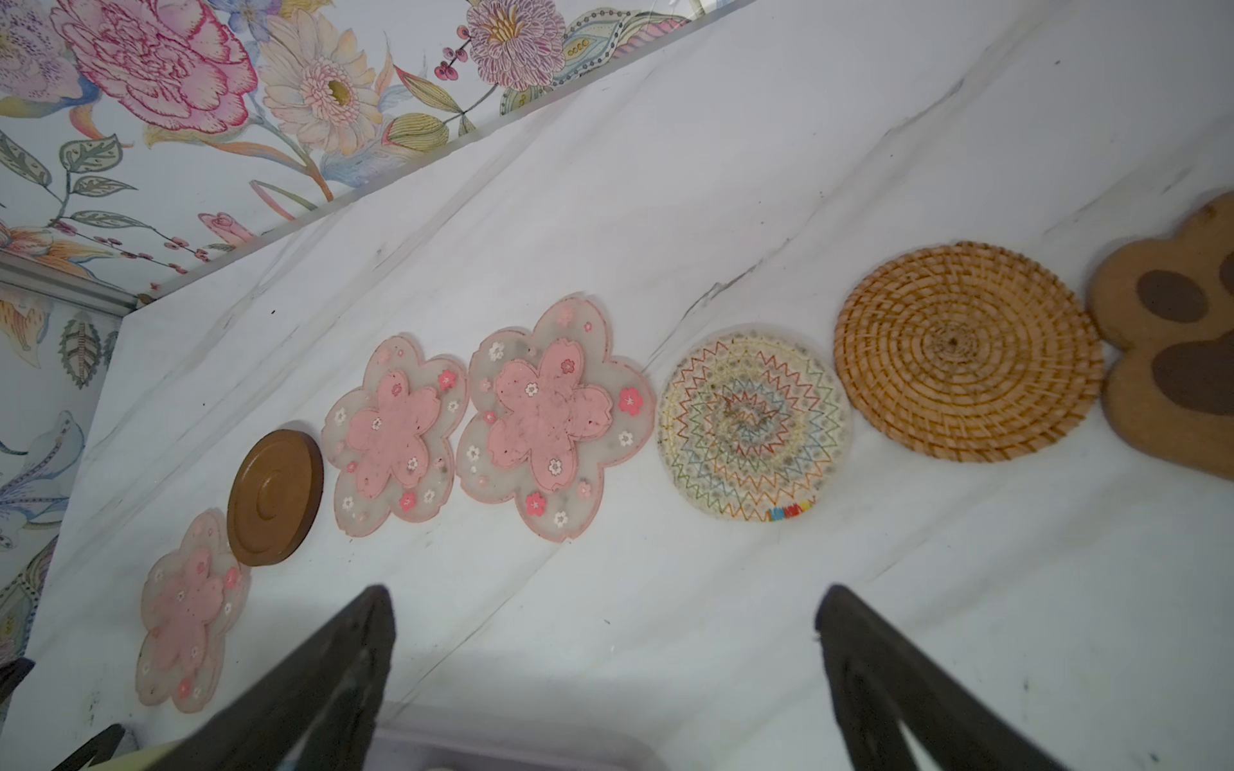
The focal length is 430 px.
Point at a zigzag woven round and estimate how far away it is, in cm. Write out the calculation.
Location: (754, 428)
Endpoints: (658, 413), (847, 439)
Size in the image = sqrt((847 - 658)^2 + (439 - 413)^2) = 191 px
Real size: about 10.3 cm
Depth = focal length * real size / size in the image = 430 * 10.3 / 191 = 23.2 cm
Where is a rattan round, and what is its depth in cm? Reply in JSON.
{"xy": [965, 351], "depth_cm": 21.5}
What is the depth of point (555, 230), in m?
0.348
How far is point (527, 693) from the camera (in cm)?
25.8
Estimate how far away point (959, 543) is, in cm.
19.9
